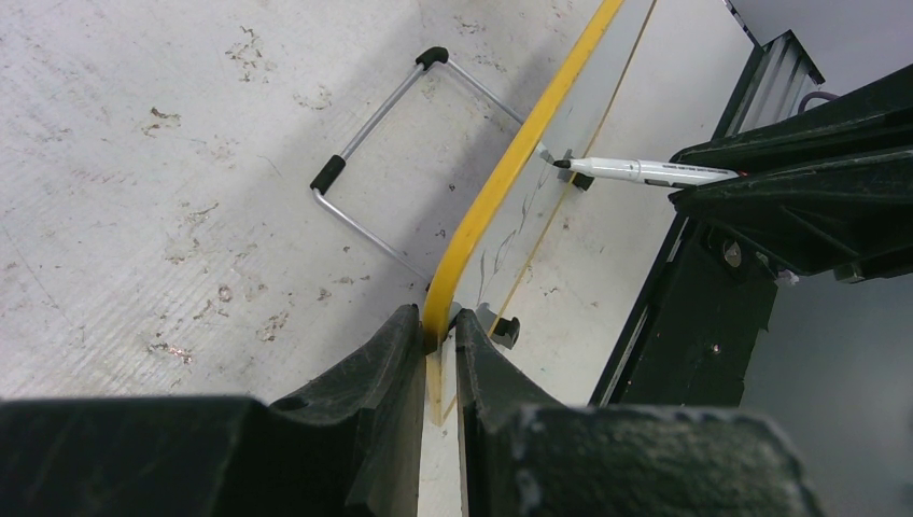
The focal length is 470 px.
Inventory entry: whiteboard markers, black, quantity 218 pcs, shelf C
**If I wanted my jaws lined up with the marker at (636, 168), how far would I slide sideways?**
8.1 cm to the right

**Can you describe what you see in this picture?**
One black gripper holds a white marker against a small yellow-edged whiteboard with a metal stand, while another gripper grasps the board's edge above a scuffed pale table.

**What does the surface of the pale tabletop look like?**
It is off-white and worn, with scattered brownish scuffs, chips and scratches.

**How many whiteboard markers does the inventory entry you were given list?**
218 pcs

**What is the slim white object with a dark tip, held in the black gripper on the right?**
A marker pen

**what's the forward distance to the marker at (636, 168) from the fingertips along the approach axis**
approx. 7.3 cm

